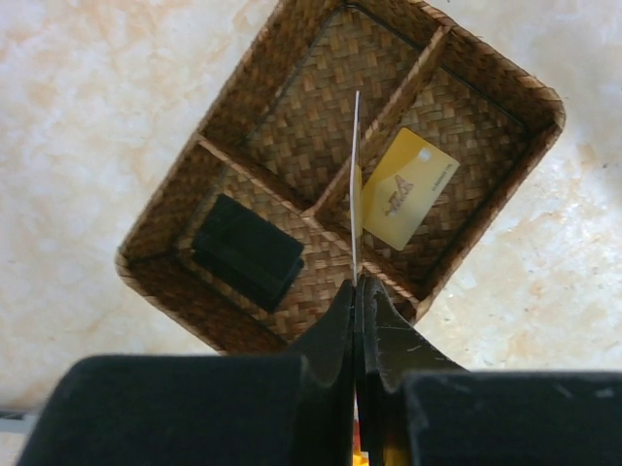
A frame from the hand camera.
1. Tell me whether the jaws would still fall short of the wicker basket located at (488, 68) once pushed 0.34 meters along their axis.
No
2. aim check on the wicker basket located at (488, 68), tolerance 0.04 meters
No
